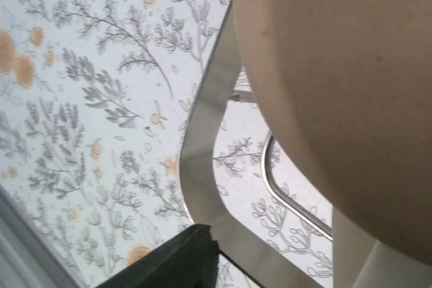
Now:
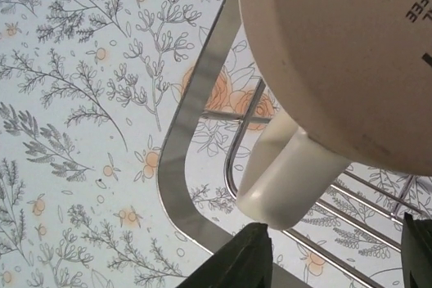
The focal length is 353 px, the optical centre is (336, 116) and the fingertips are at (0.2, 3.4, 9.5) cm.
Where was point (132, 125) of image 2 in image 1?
[178, 73]
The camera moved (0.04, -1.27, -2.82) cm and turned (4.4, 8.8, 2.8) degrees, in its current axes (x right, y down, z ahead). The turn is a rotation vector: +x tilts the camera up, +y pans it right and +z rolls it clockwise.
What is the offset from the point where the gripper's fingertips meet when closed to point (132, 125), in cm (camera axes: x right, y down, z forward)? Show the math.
Match in image 1: (178, 73)
Lens distortion: small
With the camera's turn undone = (178, 73) rotated by (-4.4, -8.8, -2.8) degrees = (107, 108)
Shift in x = 107 - 132 = -25 px
Pixels from centre = 107 - 336 = -229 px
Depth = (focal length * move right - pixels from centre * move ahead) / shift = (353 * 0.04 - (-229) * (-2.82)) / (-25) = (14.12 - 645.78) / (-25) = -631.66 / (-25) = 25.3 cm
Right of the camera = (x - centre x) * depth / focal length = (132 - 336) * 25.3 / 353 = -14.6 cm
Down from the camera = (y - centre y) * depth / focal length = (125 - 116) * 25.3 / 353 = 0.6 cm
From the fingertips = (right, down, depth) - fingertips = (-14.6, 0.6, 25.3) - (0.2, 3.4, 9.5) = (-14.8, -2.8, 15.8) cm
If I closed now, would that point be between the fingertips? no
